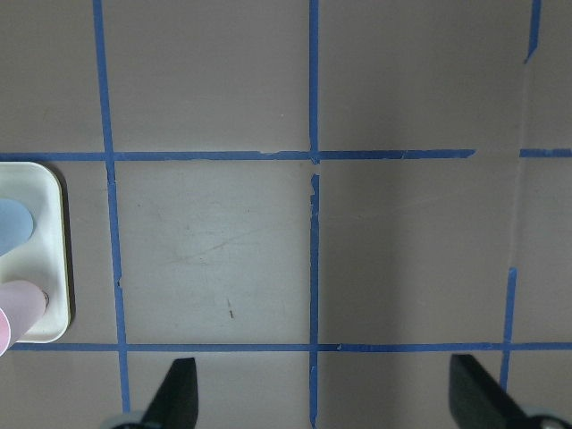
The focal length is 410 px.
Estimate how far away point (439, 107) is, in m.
0.471
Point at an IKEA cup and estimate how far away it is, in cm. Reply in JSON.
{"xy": [22, 299], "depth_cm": 46.8}
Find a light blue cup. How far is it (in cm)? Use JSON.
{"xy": [16, 222], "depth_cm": 46.2}
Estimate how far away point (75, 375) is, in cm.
52.9
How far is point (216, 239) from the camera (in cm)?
49.9
